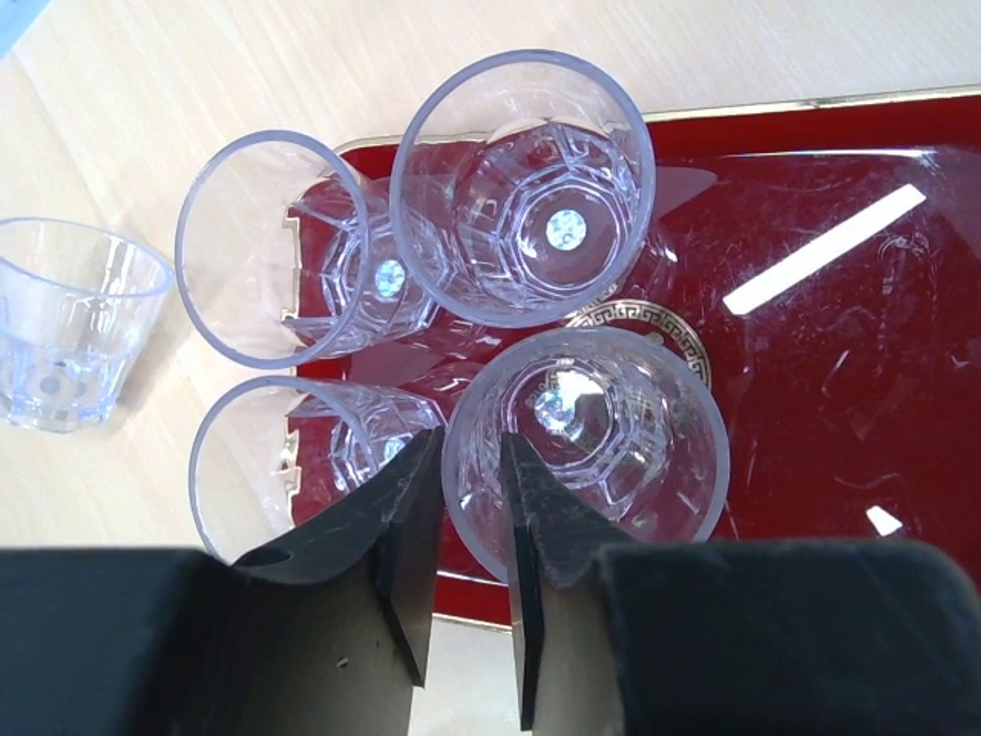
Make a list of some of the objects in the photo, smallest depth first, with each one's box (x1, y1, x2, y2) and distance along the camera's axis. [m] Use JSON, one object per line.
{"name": "red tray", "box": [437, 87, 981, 624], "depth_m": 0.182}
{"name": "clear plastic cup", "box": [391, 51, 655, 328], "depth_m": 0.200}
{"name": "clear plastic cup", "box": [176, 130, 437, 370], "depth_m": 0.215}
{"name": "clear plastic cup", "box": [0, 218, 173, 432], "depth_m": 0.226}

